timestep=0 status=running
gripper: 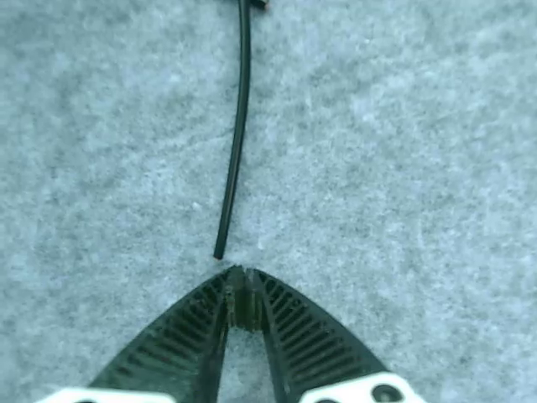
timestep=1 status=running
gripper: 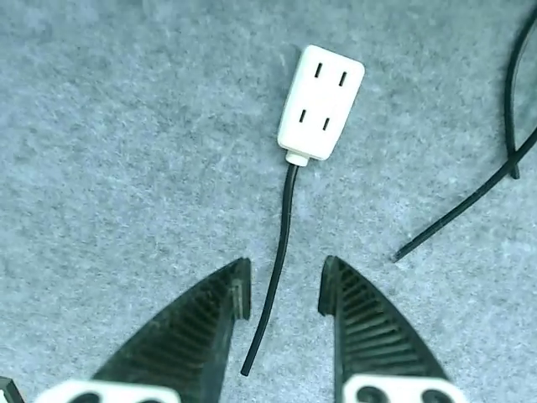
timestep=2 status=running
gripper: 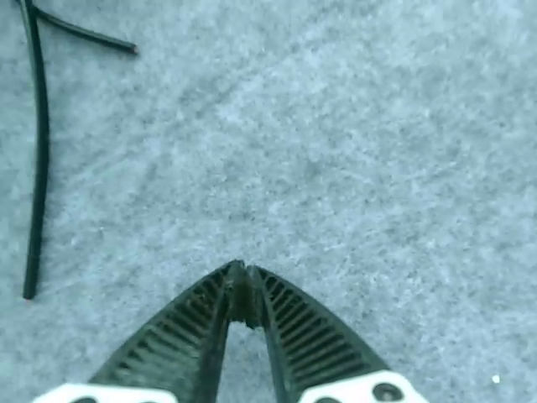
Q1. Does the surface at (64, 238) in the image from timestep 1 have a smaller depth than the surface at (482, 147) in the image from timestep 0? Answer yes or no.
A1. no

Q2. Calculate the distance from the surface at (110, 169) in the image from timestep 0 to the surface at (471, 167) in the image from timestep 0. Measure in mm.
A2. 117

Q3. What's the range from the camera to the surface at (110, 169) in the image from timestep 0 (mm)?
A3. 128

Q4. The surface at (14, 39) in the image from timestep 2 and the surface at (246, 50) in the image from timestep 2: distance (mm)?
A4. 100

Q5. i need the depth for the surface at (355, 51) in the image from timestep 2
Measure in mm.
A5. 138

